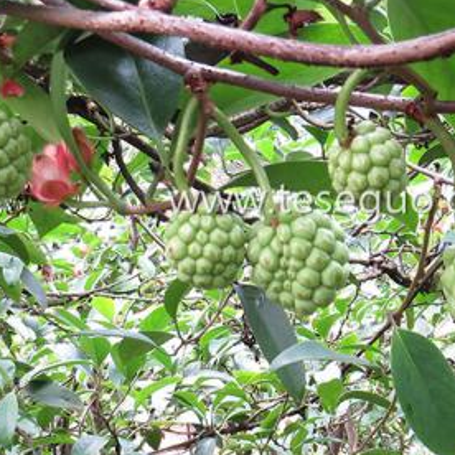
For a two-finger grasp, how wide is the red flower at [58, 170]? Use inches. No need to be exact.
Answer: 1 in
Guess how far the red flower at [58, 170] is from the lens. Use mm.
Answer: 473 mm
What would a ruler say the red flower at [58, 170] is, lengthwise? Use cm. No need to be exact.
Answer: 4 cm
